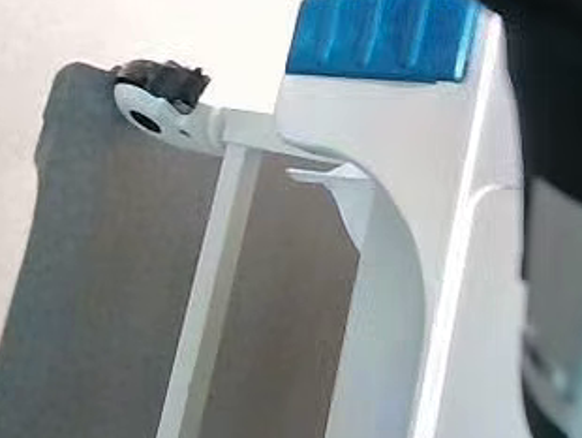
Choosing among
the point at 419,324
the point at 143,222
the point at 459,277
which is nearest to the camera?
the point at 459,277

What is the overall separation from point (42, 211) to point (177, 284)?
193mm

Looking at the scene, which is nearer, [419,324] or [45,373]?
[419,324]

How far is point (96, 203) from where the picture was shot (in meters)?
0.670

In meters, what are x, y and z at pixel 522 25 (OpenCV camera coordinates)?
(0.024, -0.020, 0.059)

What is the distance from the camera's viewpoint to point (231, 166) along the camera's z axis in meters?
0.592

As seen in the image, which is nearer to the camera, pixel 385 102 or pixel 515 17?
pixel 515 17

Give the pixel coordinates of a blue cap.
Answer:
(382,31)

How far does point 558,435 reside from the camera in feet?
0.291

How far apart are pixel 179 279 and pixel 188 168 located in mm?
139

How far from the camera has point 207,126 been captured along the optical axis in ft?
1.973

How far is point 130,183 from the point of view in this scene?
27.28 inches

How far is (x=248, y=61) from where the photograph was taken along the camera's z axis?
2.553 ft

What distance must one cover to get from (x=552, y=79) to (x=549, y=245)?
22 millimetres

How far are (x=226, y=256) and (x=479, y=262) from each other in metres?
0.373

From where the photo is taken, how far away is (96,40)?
640mm

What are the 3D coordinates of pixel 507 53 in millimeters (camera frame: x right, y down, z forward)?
(24, -19, 64)

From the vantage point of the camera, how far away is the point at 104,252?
68.6 cm
